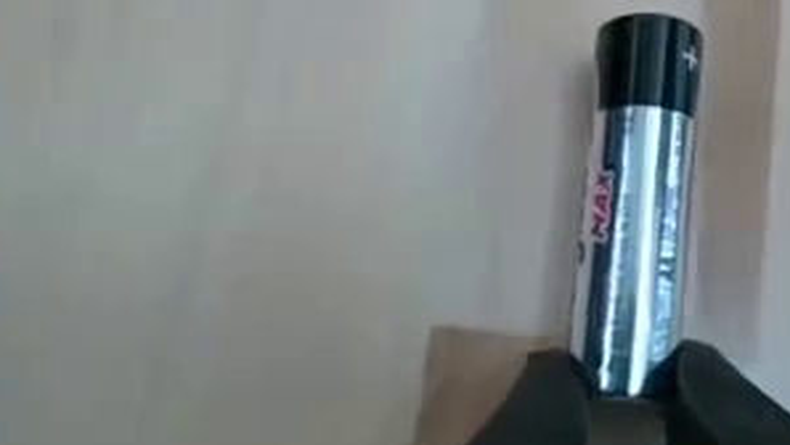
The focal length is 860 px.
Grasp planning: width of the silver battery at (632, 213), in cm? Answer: 1.2 cm
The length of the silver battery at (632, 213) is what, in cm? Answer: 4.5 cm
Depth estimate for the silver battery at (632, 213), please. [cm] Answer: 9.8 cm
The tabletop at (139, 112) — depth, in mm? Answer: 109 mm
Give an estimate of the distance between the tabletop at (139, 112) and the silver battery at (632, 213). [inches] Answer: 2.5 in
